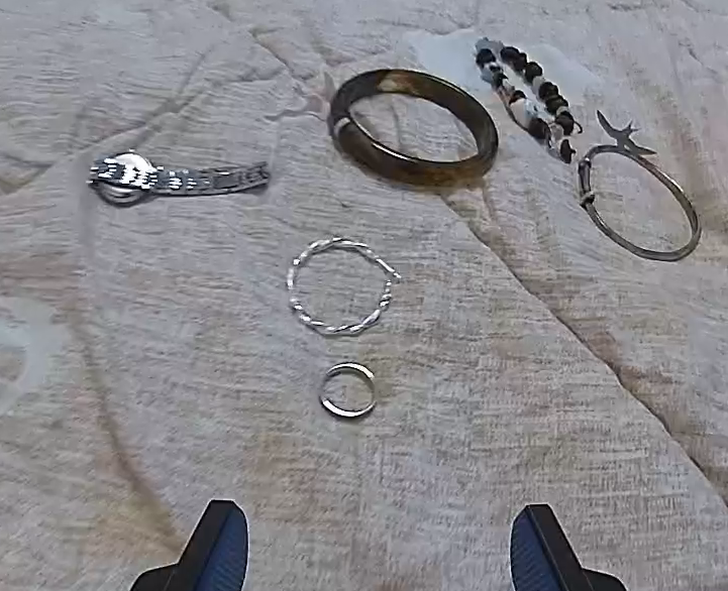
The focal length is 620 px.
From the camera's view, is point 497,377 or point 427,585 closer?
point 427,585

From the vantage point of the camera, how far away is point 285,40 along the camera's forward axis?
308 mm

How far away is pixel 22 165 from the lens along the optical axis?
23.2 cm

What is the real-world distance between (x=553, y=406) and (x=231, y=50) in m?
0.225

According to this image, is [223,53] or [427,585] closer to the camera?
[427,585]

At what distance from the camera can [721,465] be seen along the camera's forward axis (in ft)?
0.668

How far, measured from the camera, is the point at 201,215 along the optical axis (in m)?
0.237

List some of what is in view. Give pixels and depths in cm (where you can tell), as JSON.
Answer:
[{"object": "pale patterned bedspread", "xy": [60, 374], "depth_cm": 19.2}, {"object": "twisted silver bangle", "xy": [343, 297]}, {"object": "beaded bracelet", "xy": [524, 86]}, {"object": "watch", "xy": [173, 179], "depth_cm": 24.4}, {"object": "thin metal bangle", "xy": [643, 204]}, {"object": "dark brown bangle", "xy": [416, 126]}]

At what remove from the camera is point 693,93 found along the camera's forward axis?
0.351 metres

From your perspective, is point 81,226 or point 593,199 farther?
point 593,199

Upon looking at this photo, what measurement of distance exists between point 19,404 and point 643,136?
317mm

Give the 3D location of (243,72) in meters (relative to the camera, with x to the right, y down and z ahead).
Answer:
(-0.057, -0.107, 0.280)

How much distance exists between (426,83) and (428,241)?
0.096m

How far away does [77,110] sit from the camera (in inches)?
9.90

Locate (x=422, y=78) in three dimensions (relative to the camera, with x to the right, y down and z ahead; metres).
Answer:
(0.028, -0.106, 0.290)

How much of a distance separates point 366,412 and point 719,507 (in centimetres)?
13.7

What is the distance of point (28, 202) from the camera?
0.732 ft

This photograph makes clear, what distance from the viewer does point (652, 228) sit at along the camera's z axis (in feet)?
0.875
